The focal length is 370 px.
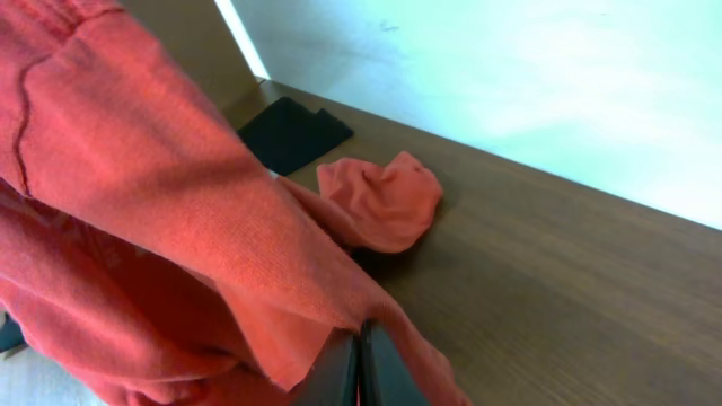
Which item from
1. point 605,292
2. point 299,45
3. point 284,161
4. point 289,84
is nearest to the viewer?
point 605,292

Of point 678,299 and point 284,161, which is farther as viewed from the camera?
point 284,161

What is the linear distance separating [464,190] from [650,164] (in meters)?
0.201

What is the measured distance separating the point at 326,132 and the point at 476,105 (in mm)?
295

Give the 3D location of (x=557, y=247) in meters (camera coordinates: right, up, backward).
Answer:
(0.219, -0.050, -0.399)

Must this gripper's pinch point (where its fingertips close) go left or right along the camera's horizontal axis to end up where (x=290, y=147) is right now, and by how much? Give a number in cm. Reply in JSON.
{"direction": "left", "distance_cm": 12.6}

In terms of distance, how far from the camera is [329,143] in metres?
0.660

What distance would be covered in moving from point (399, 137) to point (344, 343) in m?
0.568

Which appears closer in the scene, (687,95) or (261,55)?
(687,95)

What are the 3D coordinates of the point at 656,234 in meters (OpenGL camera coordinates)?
(0.310, -0.033, -0.376)

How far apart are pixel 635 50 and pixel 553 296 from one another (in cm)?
23.5

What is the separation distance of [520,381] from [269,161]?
0.523 meters

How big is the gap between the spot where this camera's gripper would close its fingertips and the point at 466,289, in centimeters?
33.1

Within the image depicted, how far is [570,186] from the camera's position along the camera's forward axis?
44.8 centimetres

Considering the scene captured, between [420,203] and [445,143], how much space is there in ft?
0.472

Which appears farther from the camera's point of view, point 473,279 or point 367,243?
point 367,243

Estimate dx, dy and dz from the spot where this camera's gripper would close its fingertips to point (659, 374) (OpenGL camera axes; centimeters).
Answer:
(24.6, -10.6, -20.1)

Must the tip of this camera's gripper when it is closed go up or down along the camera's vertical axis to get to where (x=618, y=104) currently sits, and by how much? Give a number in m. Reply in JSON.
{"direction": "up", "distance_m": 0.130}

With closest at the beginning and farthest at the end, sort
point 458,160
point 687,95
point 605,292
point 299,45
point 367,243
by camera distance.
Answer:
point 687,95
point 605,292
point 367,243
point 458,160
point 299,45

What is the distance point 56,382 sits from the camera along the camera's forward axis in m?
0.475

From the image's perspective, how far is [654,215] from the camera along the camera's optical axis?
0.390m

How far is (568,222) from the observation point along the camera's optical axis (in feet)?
1.366

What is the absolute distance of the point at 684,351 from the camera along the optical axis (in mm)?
302

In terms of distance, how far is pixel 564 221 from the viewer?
419 mm

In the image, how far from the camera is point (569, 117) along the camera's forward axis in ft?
1.321

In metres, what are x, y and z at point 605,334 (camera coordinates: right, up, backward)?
(0.223, -0.119, -0.327)

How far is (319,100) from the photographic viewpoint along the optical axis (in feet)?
2.624
